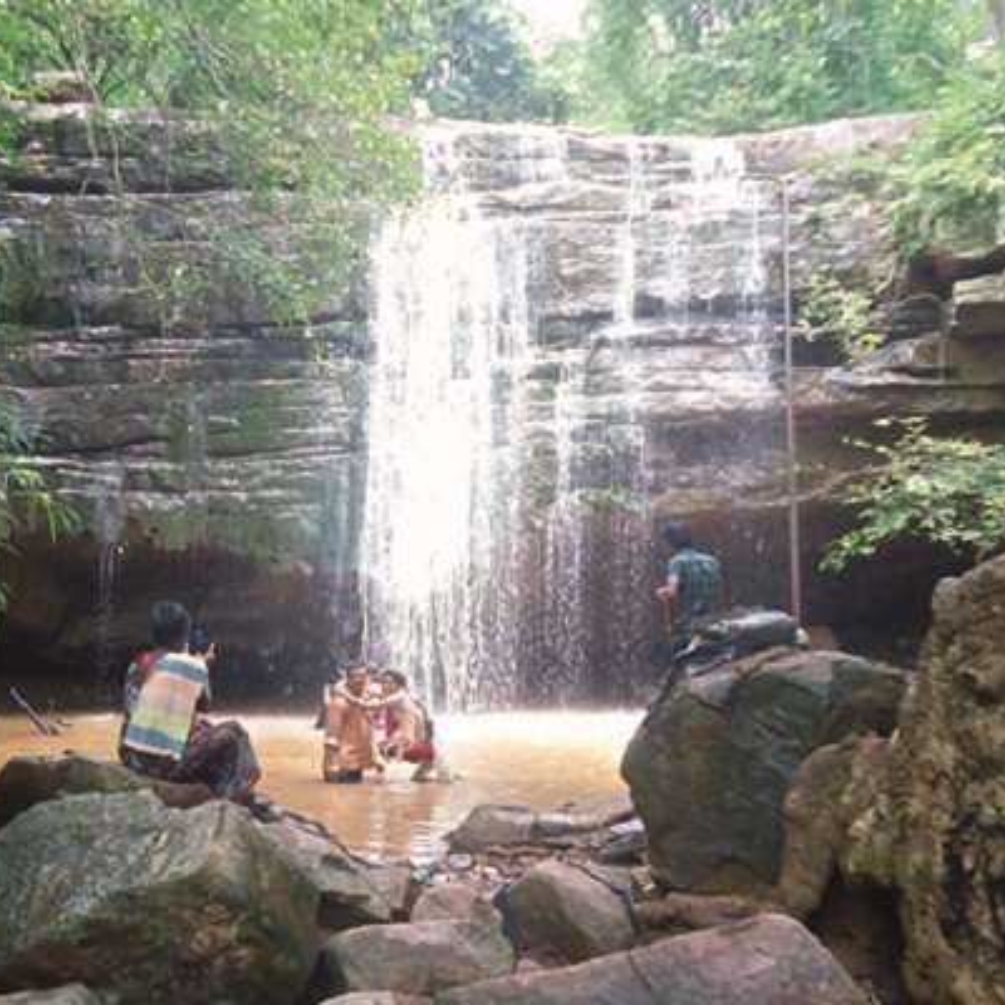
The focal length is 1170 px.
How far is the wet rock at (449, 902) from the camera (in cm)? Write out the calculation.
Edges: (409, 912), (501, 921)
Physical size ~ 35.7 cm
Size in pixels = sqrt((501 - 409)**2 + (921 - 912)**2) = 92 px
Distance from the camera = focal length * physical size / size in pixels = 1170 * 35.7 / 92 = 454.0 cm
